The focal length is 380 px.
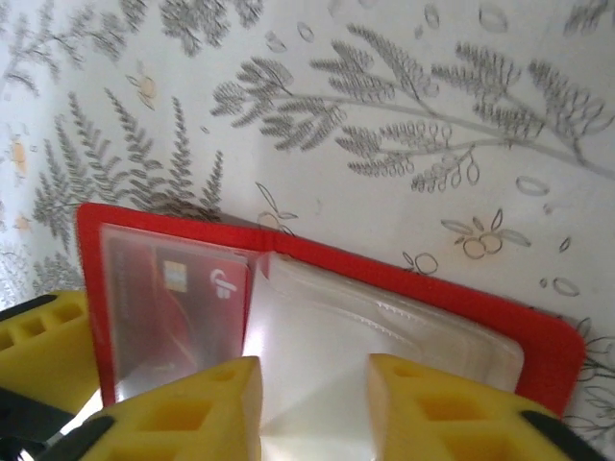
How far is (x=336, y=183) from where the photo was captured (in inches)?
4.23

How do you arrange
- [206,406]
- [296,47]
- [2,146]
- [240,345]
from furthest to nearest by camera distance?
[2,146]
[240,345]
[296,47]
[206,406]

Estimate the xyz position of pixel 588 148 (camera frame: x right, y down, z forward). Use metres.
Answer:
(0.056, -0.017, 0.075)

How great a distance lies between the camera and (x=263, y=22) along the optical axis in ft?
0.360

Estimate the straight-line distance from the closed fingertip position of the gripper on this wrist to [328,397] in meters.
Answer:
0.030

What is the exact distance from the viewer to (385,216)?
0.102 m

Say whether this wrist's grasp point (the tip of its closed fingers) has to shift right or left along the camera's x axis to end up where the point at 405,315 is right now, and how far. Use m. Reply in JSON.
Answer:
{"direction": "right", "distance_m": 0.024}

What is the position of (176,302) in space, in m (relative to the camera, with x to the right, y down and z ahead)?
(-0.048, 0.026, 0.134)

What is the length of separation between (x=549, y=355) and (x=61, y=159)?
218mm

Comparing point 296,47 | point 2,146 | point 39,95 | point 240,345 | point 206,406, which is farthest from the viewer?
point 2,146

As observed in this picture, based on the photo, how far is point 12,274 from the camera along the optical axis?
0.255 metres

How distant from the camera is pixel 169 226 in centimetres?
12.7

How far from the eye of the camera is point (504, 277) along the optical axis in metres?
0.089

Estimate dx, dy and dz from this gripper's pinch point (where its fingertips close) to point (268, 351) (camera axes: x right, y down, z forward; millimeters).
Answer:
(-15, 5, 32)

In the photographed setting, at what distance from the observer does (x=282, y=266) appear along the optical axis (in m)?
0.115

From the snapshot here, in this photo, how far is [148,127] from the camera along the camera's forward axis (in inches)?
5.78

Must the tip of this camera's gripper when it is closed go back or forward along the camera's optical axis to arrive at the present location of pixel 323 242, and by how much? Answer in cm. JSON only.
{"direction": "forward", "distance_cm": 2.1}

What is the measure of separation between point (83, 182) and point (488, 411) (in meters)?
0.192

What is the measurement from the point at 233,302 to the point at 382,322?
5.2 centimetres

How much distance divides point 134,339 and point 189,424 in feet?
0.284

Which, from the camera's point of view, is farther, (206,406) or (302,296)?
(302,296)

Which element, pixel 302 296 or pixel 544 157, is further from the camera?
pixel 302 296

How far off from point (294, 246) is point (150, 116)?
80 millimetres

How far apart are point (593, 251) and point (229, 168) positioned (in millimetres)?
104

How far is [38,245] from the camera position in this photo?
22.2cm

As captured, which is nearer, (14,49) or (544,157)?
(544,157)

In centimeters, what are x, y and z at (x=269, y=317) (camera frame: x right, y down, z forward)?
(-1.3, 2.8, 12.2)
